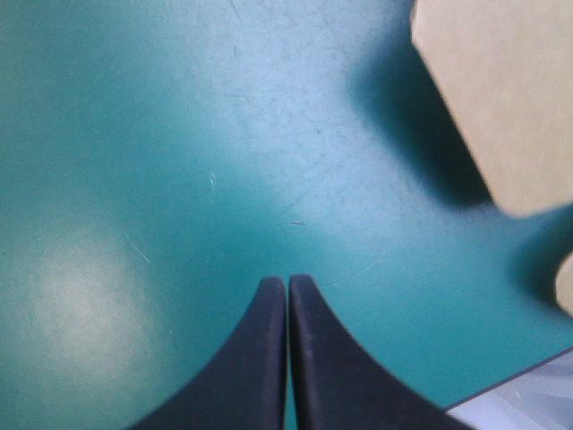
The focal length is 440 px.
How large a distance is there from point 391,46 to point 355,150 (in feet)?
0.20

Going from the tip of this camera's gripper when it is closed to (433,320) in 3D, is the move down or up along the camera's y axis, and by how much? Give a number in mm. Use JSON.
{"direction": "down", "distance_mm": 40}

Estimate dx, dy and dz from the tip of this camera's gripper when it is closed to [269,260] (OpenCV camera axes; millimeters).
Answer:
(-9, 6, 124)

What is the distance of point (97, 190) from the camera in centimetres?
23.8

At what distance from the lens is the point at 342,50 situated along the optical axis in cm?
24.5

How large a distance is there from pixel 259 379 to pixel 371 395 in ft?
0.06

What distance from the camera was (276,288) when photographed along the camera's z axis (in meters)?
0.11

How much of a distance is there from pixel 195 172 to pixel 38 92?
9.1cm

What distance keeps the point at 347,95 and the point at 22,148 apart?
0.18 meters

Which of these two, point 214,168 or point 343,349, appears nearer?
point 343,349

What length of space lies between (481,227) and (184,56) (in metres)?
0.19

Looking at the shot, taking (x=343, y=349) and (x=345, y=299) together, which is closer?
(x=343, y=349)

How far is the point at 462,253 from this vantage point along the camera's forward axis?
25.0 centimetres

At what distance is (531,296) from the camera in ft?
0.83

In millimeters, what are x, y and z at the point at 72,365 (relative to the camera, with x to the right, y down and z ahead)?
(-112, 92, 238)

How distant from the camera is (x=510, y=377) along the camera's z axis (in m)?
0.25

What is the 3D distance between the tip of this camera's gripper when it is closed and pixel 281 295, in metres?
0.02

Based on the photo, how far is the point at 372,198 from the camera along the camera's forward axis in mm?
247

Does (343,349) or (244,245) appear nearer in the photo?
(343,349)

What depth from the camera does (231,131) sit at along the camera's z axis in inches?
9.53

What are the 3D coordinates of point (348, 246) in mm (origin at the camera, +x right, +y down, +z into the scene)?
(37, 30, 246)

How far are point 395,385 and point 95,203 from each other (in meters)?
0.21

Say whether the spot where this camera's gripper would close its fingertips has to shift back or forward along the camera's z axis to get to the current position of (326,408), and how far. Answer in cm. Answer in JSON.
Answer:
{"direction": "back", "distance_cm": 5.8}

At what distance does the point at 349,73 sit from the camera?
246 millimetres

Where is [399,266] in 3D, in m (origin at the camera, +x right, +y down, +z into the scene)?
(0.065, 0.041, 0.248)
